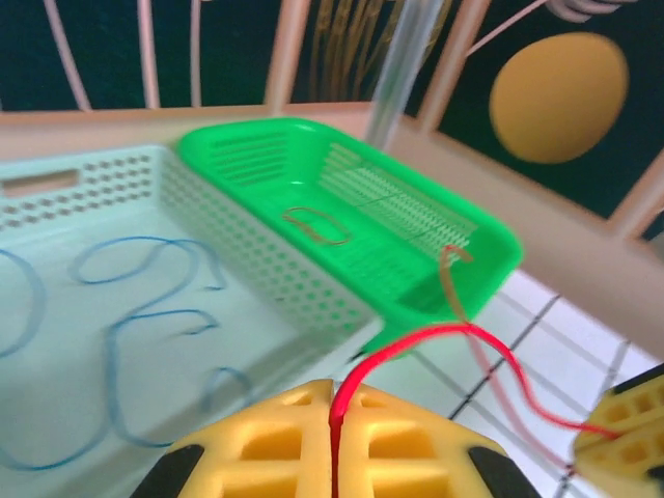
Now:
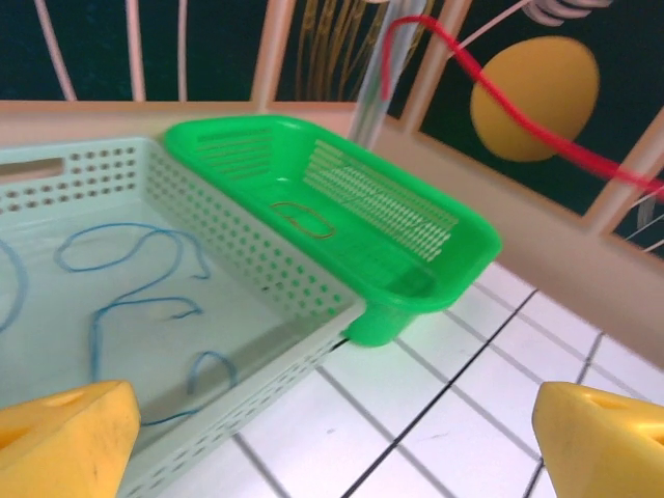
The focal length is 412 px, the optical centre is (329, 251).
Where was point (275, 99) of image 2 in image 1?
[290, 101]
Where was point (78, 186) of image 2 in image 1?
[93, 196]
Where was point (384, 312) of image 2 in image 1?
[402, 329]
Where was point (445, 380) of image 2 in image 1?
[463, 394]
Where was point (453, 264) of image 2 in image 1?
[472, 271]
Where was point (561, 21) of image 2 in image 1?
[588, 16]
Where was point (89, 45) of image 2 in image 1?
[102, 54]
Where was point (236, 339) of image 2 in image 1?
[251, 353]
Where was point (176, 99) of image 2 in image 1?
[190, 104]
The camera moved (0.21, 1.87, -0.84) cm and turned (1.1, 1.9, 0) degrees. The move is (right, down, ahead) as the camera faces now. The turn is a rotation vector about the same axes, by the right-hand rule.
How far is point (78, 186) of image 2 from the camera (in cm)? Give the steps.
Match in image 1: (93, 196)
Lens distortion: small
Corrected for the turn = (93, 196) rotated by (-1.1, -1.9, 0) degrees = (75, 203)
Parallax in y = 203 − 186 = 17 px
Pixels from centre = 203 − 251 = -48 px
Depth = (focal length × move down − pixels from centre × move ahead) / parallax = (412 × 1.87 − (-48) × (-0.84)) / 17 = (770.44 − 40.32) / 17 = 730.12 / 17 = 42.9 cm
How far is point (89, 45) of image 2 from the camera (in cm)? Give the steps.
Match in image 1: (102, 54)
Lens distortion: small
Corrected for the turn = (102, 54) rotated by (-1.1, -1.9, 0) degrees = (86, 60)
Parallax in y = 60 − 45 = 15 px
Pixels from centre = 60 − 251 = -191 px
Depth = (focal length × move down − pixels from centre × move ahead) / parallax = (412 × 1.87 − (-191) × (-0.84)) / 15 = (770.44 − 160.44) / 15 = 610 / 15 = 40.7 cm
